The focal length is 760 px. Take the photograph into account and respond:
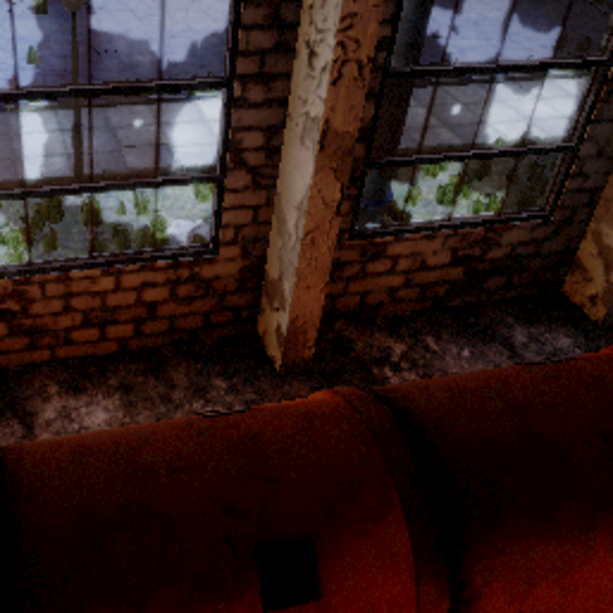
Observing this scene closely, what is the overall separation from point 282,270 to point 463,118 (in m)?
10.0

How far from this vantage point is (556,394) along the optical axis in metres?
6.56

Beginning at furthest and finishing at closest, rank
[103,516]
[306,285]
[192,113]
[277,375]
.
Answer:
[192,113] > [277,375] > [306,285] > [103,516]

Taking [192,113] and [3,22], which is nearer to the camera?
[192,113]

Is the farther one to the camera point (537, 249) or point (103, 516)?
point (537, 249)

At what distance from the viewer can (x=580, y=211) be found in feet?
34.6

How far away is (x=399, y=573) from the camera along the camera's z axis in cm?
550

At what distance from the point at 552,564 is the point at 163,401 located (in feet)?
14.2

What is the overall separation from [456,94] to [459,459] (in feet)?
45.6

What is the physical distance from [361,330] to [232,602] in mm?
5409

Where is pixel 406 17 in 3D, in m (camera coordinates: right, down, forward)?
(1.10, -3.34, 8.91)

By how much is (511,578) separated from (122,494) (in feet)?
9.27

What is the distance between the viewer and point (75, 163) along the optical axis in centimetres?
1217

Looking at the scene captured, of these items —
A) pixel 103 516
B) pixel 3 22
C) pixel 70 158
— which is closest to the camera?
pixel 103 516

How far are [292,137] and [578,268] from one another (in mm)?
5081

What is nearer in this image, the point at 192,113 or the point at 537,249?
the point at 537,249

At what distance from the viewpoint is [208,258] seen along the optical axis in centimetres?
871

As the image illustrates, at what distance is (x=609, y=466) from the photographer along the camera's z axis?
20.4 feet

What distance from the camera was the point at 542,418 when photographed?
6.32 metres

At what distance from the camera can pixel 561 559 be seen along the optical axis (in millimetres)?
6006

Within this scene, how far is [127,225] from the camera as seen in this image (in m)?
12.1

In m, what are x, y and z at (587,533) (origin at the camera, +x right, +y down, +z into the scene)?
(1.96, 1.61, 6.07)

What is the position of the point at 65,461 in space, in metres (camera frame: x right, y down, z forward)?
(-1.70, 1.08, 5.21)
